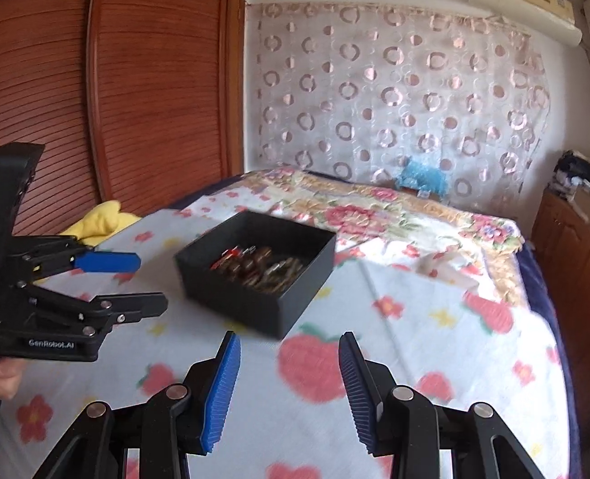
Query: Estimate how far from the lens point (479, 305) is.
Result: Maybe 28.1 centimetres.
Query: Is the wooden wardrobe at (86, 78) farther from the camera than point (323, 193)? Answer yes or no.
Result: No.
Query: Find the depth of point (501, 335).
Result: About 23.6 centimetres from the camera.
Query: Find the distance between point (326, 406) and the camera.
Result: Roughly 18.3 centimetres.
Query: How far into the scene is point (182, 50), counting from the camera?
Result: Depth: 91.3 centimetres.
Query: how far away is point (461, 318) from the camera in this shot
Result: That's 26.4 centimetres.
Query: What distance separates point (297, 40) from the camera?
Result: About 178.1 centimetres from the camera.
